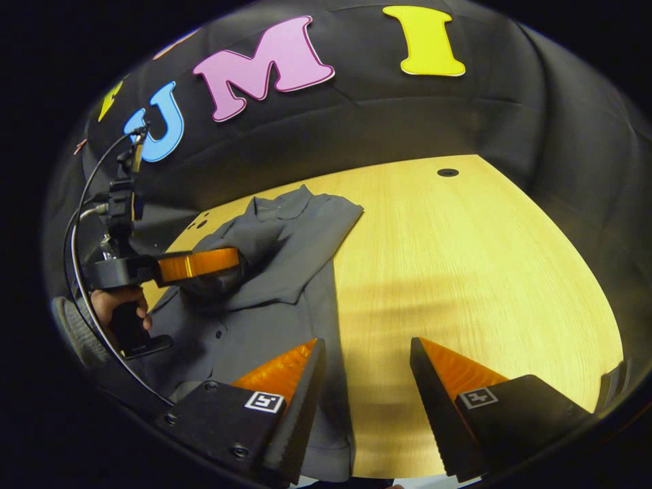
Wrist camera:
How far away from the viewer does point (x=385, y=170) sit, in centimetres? 54.8 centimetres
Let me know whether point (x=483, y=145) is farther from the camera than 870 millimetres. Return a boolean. false
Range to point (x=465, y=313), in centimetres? 18.7 centimetres
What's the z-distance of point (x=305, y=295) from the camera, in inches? 11.1 inches
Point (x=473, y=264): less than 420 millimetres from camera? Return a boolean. true
